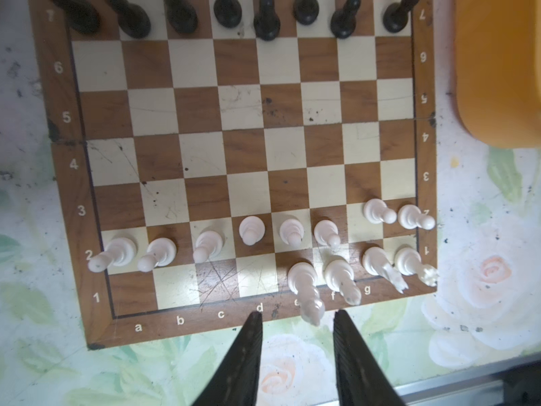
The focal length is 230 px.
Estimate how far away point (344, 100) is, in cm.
14.9
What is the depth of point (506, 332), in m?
0.202
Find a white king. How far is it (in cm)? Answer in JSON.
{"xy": [304, 284], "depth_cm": 13.8}
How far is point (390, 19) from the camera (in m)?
0.145
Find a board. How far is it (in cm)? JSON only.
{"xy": [250, 140], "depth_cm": 14.4}
